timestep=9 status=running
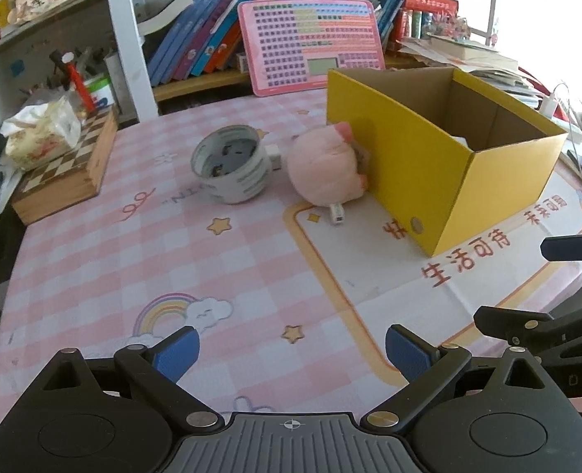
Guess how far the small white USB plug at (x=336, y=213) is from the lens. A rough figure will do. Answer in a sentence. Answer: The camera depth at the small white USB plug at (x=336, y=213) is 12 inches.
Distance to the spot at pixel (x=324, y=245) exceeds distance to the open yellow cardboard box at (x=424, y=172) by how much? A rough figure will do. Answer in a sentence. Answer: The spot at pixel (x=324, y=245) is farther from the camera than the open yellow cardboard box at (x=424, y=172) by 2 inches.
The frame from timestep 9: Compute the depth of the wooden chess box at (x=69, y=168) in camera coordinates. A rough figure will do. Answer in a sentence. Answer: The wooden chess box at (x=69, y=168) sits 14 inches from the camera.
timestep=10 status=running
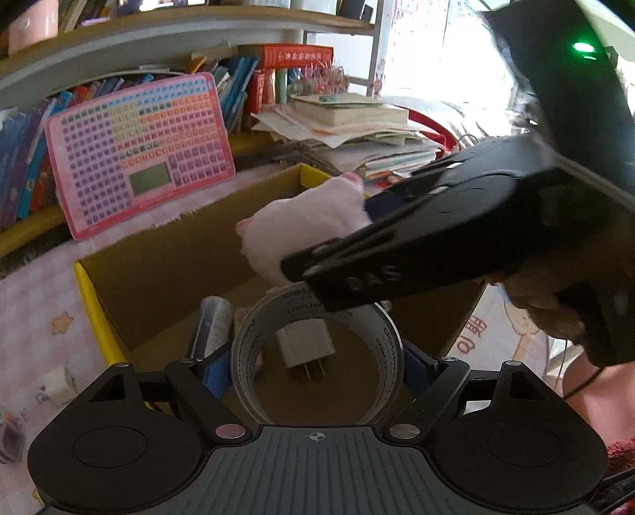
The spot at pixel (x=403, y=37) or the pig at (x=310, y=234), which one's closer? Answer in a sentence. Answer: Checking the pig at (x=310, y=234) against the spot at pixel (x=403, y=37), the one with less depth is the pig at (x=310, y=234).
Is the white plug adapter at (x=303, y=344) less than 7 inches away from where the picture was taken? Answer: no
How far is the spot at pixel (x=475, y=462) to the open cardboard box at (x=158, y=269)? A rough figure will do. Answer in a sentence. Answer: Measured point to point, the spot at pixel (x=475, y=462) and the open cardboard box at (x=158, y=269) are 10 inches apart.
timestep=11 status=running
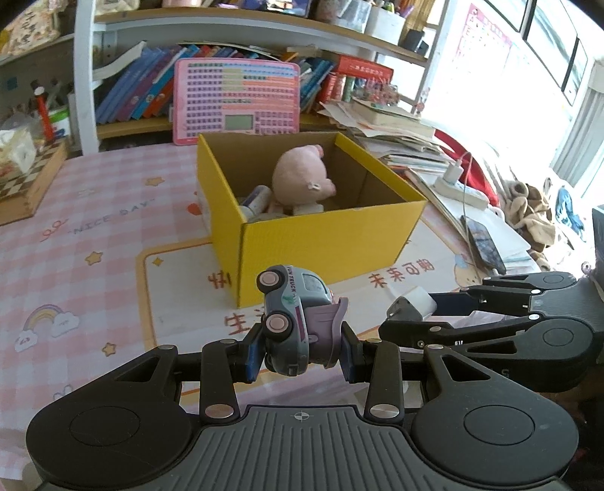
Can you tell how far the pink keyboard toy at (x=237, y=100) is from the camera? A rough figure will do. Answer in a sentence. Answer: The camera sees the pink keyboard toy at (x=237, y=100) at a depth of 23 inches.
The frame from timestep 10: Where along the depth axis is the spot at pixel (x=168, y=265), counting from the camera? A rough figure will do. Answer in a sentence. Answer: The depth of the spot at pixel (x=168, y=265) is 9 inches.
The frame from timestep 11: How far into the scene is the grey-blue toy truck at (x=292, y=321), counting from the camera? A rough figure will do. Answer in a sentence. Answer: The depth of the grey-blue toy truck at (x=292, y=321) is 5 inches.
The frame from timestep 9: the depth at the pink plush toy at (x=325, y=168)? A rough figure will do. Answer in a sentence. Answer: In camera coordinates, the pink plush toy at (x=325, y=168) has a depth of 11 inches.
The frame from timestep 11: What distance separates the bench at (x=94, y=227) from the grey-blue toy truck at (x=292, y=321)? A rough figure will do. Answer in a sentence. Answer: distance from the bench at (x=94, y=227) to the grey-blue toy truck at (x=292, y=321) is roughly 15 inches
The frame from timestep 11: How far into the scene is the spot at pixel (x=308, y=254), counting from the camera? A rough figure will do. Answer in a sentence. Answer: The distance from the camera to the spot at pixel (x=308, y=254) is 11 inches.
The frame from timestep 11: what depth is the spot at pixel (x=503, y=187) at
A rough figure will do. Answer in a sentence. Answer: The depth of the spot at pixel (x=503, y=187) is 53 inches.
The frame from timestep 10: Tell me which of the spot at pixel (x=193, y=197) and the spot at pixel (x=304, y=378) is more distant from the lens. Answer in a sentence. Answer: Measured from the camera, the farther of the spot at pixel (x=193, y=197) and the spot at pixel (x=304, y=378) is the spot at pixel (x=193, y=197).
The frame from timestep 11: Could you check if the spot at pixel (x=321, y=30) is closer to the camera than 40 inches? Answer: yes
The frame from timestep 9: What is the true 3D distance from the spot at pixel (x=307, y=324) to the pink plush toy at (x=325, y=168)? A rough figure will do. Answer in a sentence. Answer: The segment joining the spot at pixel (x=307, y=324) and the pink plush toy at (x=325, y=168) has a length of 6 inches.
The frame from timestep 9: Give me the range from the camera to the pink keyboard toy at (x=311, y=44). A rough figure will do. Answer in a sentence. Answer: The distance between the lens and the pink keyboard toy at (x=311, y=44) is 22 inches.
